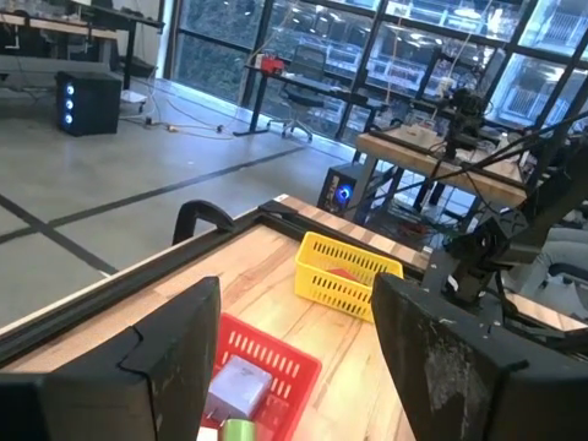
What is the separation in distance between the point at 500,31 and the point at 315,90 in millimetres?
1801

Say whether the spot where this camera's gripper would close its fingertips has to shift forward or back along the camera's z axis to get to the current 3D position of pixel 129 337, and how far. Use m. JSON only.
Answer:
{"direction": "back", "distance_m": 0.043}

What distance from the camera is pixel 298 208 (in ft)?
2.815

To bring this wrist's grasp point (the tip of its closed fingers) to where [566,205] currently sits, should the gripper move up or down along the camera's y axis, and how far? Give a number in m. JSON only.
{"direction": "up", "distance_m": 0.039}

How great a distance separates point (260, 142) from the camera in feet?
14.851

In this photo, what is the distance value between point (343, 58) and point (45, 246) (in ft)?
11.745

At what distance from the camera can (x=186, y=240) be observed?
0.604 meters

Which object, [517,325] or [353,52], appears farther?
[353,52]

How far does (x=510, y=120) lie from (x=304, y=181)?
1.991m

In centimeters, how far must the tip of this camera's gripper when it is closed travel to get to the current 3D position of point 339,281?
43.4

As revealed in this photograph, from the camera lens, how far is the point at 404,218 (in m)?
2.885

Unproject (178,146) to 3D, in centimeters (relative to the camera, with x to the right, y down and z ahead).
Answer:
(-110.3, -70.2, 369.6)

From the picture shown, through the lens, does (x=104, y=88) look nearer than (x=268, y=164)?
Yes

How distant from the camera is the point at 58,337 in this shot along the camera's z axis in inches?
14.73

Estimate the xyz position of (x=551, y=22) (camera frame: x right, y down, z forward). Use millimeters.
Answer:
(2176, -1677, 3517)

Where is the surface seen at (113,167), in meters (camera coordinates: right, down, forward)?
(-1.368, -0.403, 2.900)

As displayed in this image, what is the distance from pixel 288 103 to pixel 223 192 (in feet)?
7.254

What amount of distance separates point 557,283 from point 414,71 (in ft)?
8.743

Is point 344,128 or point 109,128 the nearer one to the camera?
point 109,128

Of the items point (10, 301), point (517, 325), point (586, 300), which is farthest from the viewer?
point (586, 300)

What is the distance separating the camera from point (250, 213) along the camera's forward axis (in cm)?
73.3

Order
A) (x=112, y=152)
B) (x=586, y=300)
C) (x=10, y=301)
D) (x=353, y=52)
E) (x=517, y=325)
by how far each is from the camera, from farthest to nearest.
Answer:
(x=353, y=52) > (x=112, y=152) > (x=586, y=300) > (x=10, y=301) > (x=517, y=325)

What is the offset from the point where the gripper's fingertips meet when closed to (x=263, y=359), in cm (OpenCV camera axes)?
(-3.2, 11.6, 27.6)

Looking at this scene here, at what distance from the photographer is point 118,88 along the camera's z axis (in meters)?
3.395

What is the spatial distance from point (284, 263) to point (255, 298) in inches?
4.61

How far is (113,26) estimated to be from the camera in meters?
3.427

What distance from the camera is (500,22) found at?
12.012 ft
